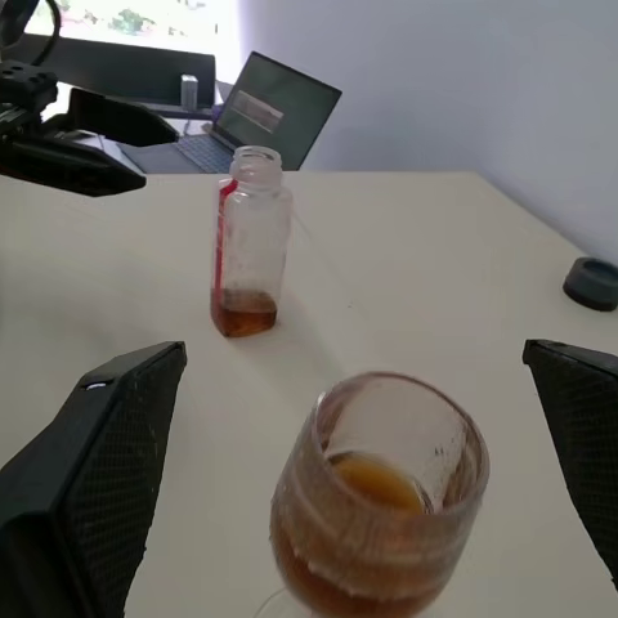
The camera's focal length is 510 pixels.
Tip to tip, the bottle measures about 15.9 cm.
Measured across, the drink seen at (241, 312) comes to 5.5 cm.
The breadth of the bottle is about 5.6 cm.
